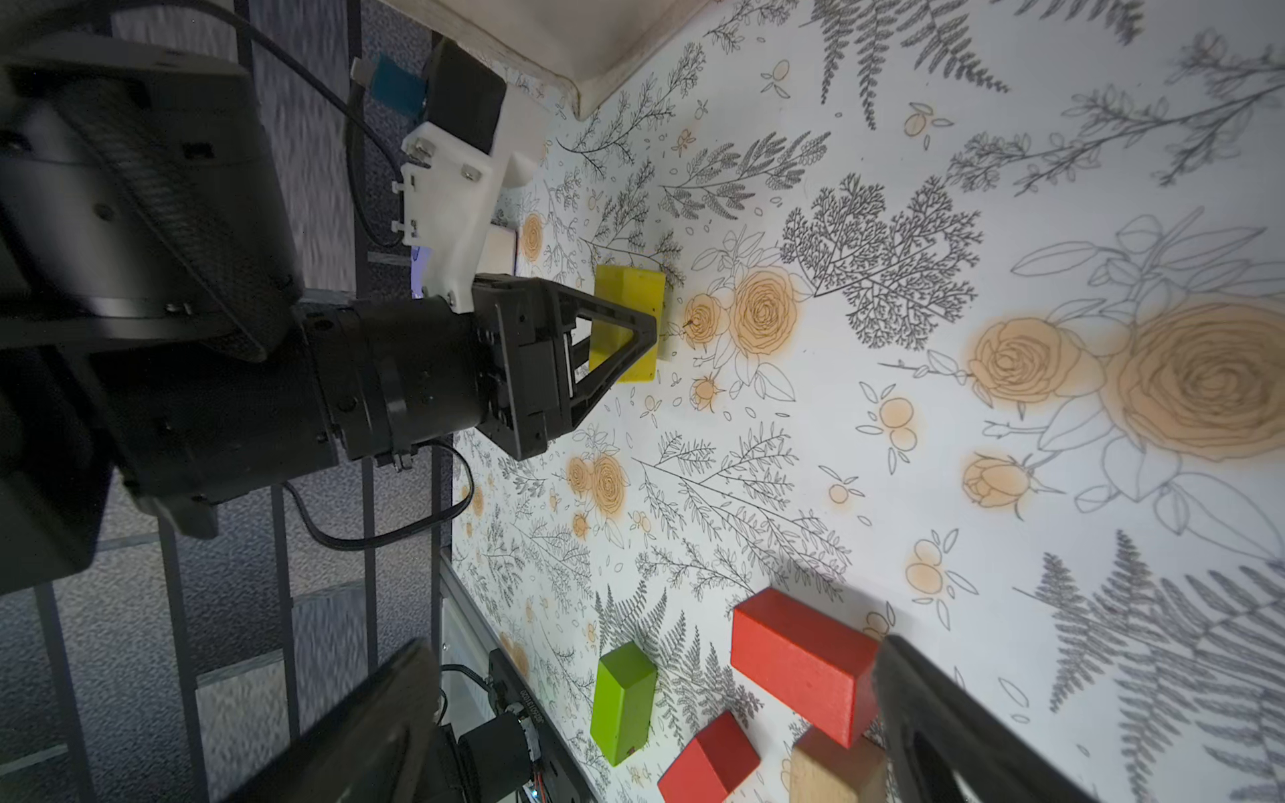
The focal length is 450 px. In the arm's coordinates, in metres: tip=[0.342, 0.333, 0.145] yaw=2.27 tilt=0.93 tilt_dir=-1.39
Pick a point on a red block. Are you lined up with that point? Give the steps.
Red block: at (800, 654)
Spot straight below the gripper: (903, 528)
Error right in the picture ≈ -0.028 m
Error up in the picture ≈ -0.051 m
Picture right, in the arm's axes = (cos(yaw), sin(yaw)) = (cos(2.27), sin(2.27)) = (-0.644, 0.765)
Picture up, in the arm's axes = (-sin(yaw), cos(yaw)) = (-0.765, -0.644)
Move = error right × picture right + error up × picture up = -0.028 × (-0.644, 0.765) + (-0.051) × (-0.765, -0.644) = (0.057, 0.011) m
Goal = tip + move = (0.342, 0.333) + (0.057, 0.011) = (0.399, 0.344) m
Length of the move = √(0.057² + 0.011²) = 0.058 m
Lined up (within 0.02 m)? 0.058 ≥ 0.02, so no
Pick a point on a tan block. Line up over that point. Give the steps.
Tan block: at (836, 773)
Spot straight below the gripper: (903, 528)
Error right in the picture ≈ -0.013 m
Error up in the picture ≈ -0.093 m
Picture right, in the arm's axes = (cos(yaw), sin(yaw)) = (cos(2.27), sin(2.27)) = (-0.644, 0.765)
Picture up, in the arm's axes = (-sin(yaw), cos(yaw)) = (-0.765, -0.644)
Move = error right × picture right + error up × picture up = -0.013 × (-0.644, 0.765) + (-0.093) × (-0.765, -0.644) = (0.080, 0.050) m
Goal = tip + move = (0.342, 0.333) + (0.080, 0.050) = (0.422, 0.383) m
Length of the move = √(0.080² + 0.050²) = 0.094 m
Lined up to begin with (within 0.02 m)? 0.094 ≥ 0.02, so no
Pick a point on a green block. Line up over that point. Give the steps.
Green block: at (626, 673)
Spot straight below the gripper: (903, 528)
Error right in the picture ≈ -0.160 m
Error up in the picture ≈ -0.128 m
Picture right, in the arm's axes = (cos(yaw), sin(yaw)) = (cos(2.27), sin(2.27)) = (-0.644, 0.765)
Picture up, in the arm's axes = (-sin(yaw), cos(yaw)) = (-0.765, -0.644)
Move = error right × picture right + error up × picture up = -0.160 × (-0.644, 0.765) + (-0.128) × (-0.765, -0.644) = (0.201, -0.040) m
Goal = tip + move = (0.342, 0.333) + (0.201, -0.040) = (0.543, 0.293) m
Length of the move = √(0.201² + (-0.040)²) = 0.205 m
Lined up to begin with (within 0.02 m)? 0.205 ≥ 0.02, so no
